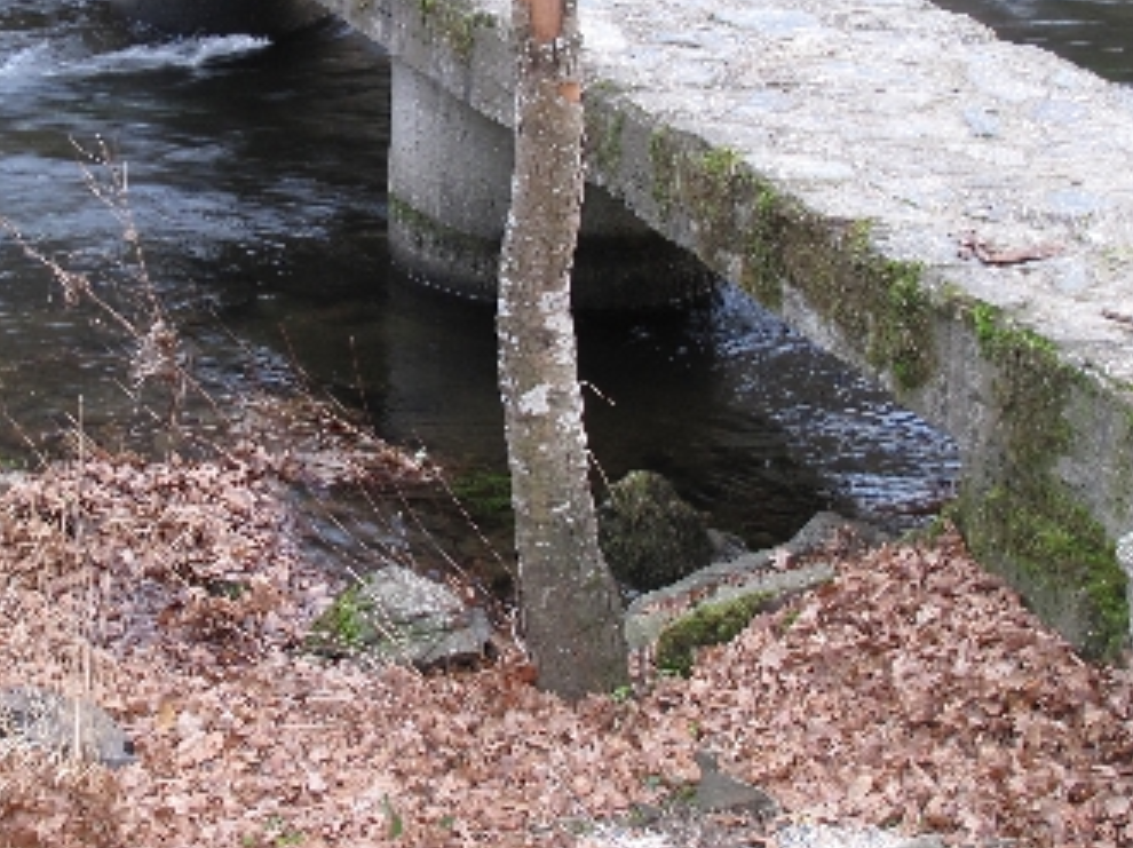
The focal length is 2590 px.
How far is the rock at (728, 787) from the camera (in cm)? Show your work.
Edges: (692, 798), (773, 798)
True size ~ 16.7 cm
Apparent size = 773 - 692 = 81 px
Depth = focal length * true size / apparent size = 2590 * 16.7 / 81 = 534.0 cm
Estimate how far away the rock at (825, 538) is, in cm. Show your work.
Edges: (777, 549), (873, 539)
True size ~ 24.6 cm
Apparent size = sqrt((873 - 777)**2 + (549 - 539)**2) = 97 px
Depth = focal length * true size / apparent size = 2590 * 24.6 / 97 = 656.8 cm
